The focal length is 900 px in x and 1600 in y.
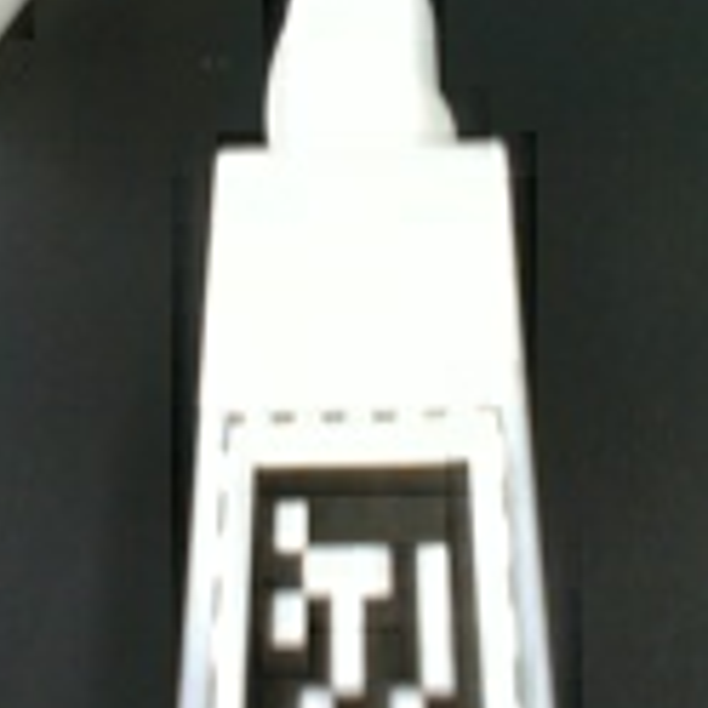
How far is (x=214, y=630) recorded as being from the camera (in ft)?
0.253

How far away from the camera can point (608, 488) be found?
11.6cm

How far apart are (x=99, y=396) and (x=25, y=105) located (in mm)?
36

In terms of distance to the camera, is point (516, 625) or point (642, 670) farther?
point (642, 670)

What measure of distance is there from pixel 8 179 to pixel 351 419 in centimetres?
7.5

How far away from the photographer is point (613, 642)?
0.358 ft

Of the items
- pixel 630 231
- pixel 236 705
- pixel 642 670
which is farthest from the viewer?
pixel 630 231

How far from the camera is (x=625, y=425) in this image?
4.69 inches

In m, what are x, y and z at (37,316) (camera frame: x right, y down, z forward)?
(-0.045, -0.003, 0.126)

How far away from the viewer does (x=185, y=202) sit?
0.133 meters

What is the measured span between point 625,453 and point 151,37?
0.082 m

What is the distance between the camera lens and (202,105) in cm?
14.0

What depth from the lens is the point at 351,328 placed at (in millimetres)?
88

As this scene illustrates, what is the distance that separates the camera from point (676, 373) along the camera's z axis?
12.2 centimetres

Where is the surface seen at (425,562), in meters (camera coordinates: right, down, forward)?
(0.006, 0.010, 0.079)

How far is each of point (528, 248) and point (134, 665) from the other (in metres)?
0.063

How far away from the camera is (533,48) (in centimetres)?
14.3

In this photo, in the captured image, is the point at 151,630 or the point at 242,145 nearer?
the point at 151,630

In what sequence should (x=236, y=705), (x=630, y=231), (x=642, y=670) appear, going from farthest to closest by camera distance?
(x=630, y=231), (x=642, y=670), (x=236, y=705)

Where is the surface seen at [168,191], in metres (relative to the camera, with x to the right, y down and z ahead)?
(-0.028, -0.014, 0.134)

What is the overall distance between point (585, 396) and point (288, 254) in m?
0.048

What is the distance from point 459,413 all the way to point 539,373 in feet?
0.135

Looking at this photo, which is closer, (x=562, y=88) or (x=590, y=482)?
(x=590, y=482)
